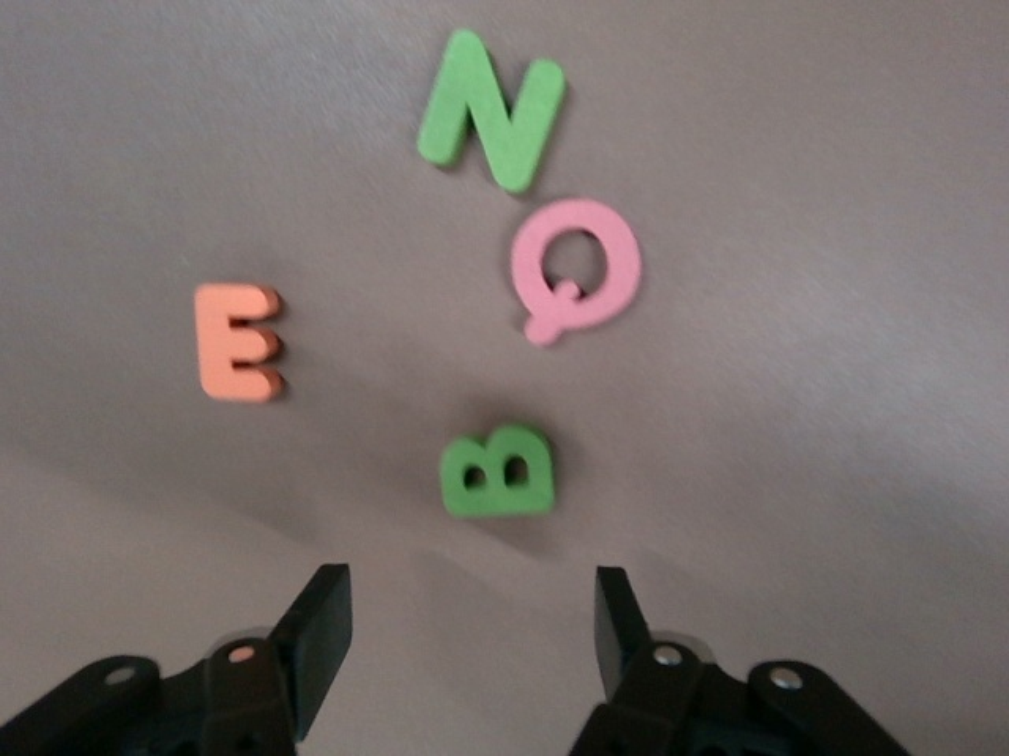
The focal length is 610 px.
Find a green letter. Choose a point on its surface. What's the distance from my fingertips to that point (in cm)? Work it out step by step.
Where the fingertips would meet: at (471, 615), depth ≈ 16.4 cm
Green letter: at (467, 90), depth ≈ 14.8 cm
Forward = object depth - fingertip depth = 14.8 - 16.4 = -1.6 cm
Right of the fingertips ≈ 0.0 cm
Down from the fingertips ≈ -13.4 cm
Total distance = √(forward² + right² + down²) = √((-1.6)² + 0.0² + (-13.4)²) = 13.5 cm
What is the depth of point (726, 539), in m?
0.179
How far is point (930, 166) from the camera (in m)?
0.152
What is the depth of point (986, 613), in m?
0.179
